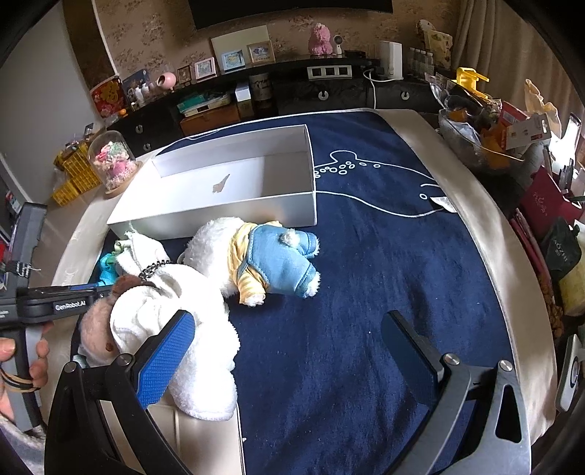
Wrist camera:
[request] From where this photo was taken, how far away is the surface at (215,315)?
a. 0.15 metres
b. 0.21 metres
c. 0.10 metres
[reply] a
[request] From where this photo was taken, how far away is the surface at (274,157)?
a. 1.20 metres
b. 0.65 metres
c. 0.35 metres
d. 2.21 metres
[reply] c
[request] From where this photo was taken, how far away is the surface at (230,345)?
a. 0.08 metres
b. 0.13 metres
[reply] b
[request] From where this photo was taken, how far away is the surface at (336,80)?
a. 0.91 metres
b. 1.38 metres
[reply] a
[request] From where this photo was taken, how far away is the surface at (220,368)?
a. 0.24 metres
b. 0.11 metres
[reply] b
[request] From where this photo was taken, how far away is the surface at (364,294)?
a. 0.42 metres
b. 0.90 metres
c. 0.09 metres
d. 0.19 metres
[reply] d
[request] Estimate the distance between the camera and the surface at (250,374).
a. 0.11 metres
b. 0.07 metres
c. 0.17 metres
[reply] c
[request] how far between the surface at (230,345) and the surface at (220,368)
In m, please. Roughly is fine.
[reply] 0.02 metres
